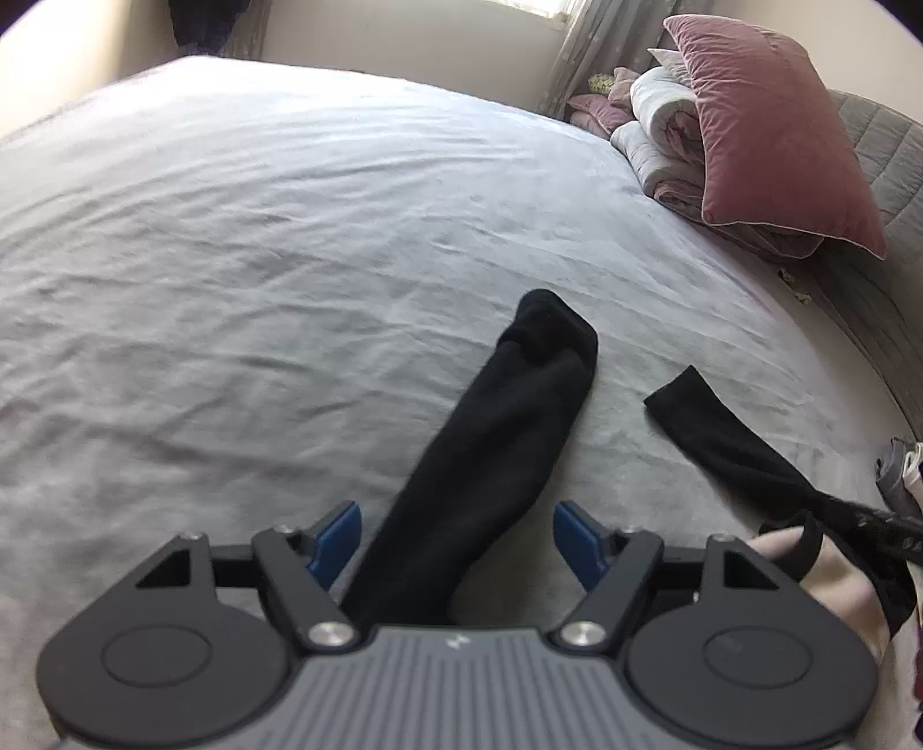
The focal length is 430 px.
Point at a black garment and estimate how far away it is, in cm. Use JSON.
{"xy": [482, 472], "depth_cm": 18.6}
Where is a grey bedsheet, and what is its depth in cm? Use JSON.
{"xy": [261, 274], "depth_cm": 26.1}
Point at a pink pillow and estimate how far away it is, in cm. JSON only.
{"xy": [780, 160], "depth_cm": 49.8}
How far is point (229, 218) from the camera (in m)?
0.299
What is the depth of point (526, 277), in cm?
35.0
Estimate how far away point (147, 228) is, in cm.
26.5
